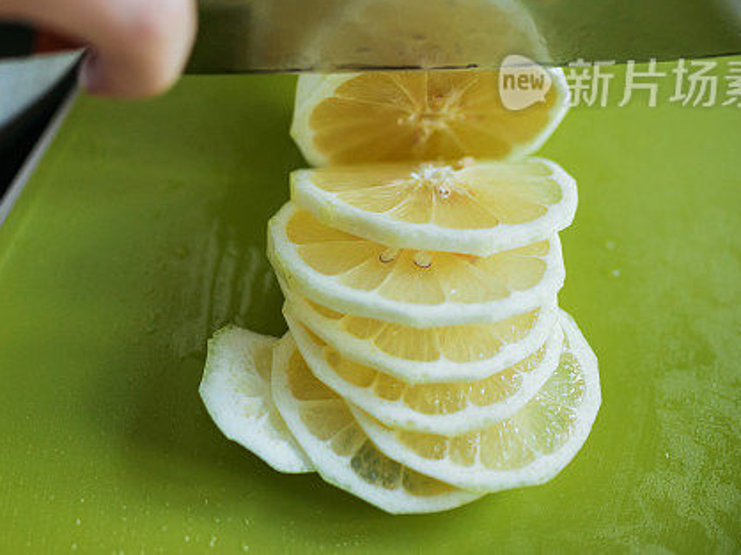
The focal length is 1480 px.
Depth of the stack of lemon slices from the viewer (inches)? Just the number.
11.8

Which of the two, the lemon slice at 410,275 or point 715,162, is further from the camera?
point 715,162

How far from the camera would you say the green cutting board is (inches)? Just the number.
13.6

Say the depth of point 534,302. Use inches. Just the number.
11.9

